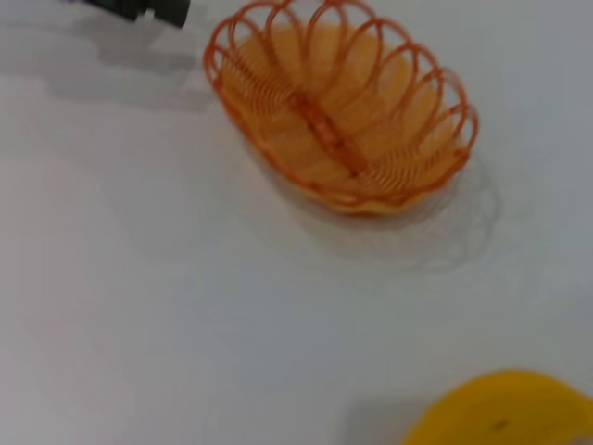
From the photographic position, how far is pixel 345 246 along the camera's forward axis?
0.297m

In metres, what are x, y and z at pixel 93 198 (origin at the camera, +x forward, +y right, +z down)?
(0.312, -0.116, -0.014)

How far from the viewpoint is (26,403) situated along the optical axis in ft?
0.794

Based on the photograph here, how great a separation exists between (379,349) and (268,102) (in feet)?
0.573

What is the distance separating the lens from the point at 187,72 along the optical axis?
1.253ft

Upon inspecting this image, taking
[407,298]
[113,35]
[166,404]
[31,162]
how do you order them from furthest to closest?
[113,35] > [31,162] > [407,298] > [166,404]

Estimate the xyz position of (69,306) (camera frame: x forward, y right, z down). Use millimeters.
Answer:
(271, -111, 40)

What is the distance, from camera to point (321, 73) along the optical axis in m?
0.369

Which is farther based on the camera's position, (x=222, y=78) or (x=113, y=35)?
(x=113, y=35)

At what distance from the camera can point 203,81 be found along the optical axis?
1.237 feet

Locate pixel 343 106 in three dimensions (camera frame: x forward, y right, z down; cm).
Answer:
(35.8, 2.6, -7.5)

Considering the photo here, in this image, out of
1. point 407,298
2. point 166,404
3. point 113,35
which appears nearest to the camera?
point 166,404

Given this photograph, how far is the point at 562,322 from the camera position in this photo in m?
0.276

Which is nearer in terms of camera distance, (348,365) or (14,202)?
(348,365)

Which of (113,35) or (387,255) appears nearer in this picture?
(387,255)

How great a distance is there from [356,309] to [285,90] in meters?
0.161

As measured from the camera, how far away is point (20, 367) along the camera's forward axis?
0.825 ft

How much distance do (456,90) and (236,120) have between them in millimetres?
153

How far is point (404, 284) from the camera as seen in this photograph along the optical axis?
0.285 metres

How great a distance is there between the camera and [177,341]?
0.857 ft

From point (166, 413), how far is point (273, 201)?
12.6 centimetres

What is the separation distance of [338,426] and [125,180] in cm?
18.0

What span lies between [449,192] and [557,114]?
0.107 metres
